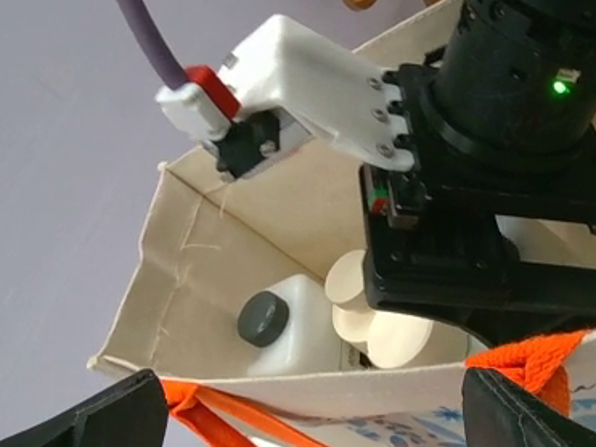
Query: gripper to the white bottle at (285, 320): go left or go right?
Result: left
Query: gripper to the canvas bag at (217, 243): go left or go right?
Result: left
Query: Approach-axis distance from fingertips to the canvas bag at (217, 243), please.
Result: 8.4 inches
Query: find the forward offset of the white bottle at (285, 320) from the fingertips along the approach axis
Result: 6.7 inches
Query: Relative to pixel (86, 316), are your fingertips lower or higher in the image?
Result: lower
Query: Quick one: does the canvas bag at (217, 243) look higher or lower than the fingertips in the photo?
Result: higher
